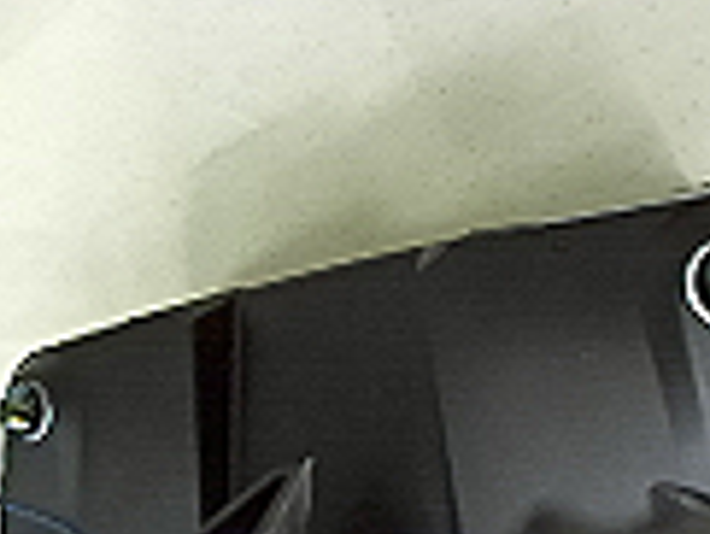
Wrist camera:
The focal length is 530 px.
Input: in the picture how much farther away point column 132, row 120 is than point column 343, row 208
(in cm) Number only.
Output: 15.3
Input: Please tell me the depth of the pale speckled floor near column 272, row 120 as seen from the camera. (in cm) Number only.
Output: 73.1
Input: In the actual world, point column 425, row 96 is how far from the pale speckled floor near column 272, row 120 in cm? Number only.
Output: 21.5
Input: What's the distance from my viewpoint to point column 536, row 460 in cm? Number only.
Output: 29.9
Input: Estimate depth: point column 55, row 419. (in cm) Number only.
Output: 47.5
